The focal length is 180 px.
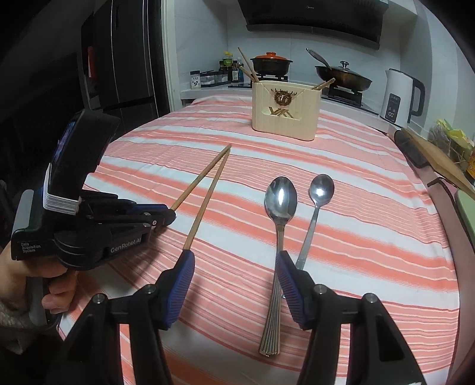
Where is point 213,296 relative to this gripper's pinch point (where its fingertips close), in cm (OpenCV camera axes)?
(-1.9, 4.2, 1.3)

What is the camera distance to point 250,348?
0.350 feet

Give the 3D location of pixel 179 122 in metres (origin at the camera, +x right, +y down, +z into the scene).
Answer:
(-0.172, -0.258, 0.512)

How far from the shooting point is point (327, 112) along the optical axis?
0.57m

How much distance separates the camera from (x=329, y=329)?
5.0cm

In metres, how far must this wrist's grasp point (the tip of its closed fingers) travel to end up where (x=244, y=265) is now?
0.04

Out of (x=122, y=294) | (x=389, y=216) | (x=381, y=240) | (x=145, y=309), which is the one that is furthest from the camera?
(x=389, y=216)

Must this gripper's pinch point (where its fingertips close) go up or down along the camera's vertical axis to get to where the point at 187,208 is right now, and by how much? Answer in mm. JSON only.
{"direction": "up", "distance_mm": 31}

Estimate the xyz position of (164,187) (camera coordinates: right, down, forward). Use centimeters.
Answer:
(-10.6, -2.7, 26.3)

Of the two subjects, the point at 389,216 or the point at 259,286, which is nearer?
the point at 259,286

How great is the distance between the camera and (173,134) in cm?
43.4

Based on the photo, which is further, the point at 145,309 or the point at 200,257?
the point at 200,257

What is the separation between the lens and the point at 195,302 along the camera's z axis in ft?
0.45

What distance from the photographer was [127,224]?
129 mm

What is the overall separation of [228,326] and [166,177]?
0.779 feet

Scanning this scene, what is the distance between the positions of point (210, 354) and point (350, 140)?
53.0 cm

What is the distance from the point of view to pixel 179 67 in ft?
2.42

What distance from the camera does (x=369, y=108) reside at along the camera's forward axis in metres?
0.62

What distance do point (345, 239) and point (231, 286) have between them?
138 mm

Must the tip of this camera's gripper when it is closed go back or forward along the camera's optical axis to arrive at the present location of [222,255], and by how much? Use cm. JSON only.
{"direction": "forward", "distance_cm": 4.5}

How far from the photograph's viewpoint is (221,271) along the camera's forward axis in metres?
0.16

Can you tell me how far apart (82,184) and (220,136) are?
0.35 metres

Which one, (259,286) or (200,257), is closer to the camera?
(259,286)

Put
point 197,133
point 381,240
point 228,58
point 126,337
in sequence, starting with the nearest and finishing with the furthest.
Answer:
1. point 126,337
2. point 381,240
3. point 197,133
4. point 228,58

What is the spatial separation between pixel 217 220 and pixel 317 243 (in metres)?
0.12

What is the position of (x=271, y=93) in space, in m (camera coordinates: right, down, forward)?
(0.082, -0.248, 0.347)
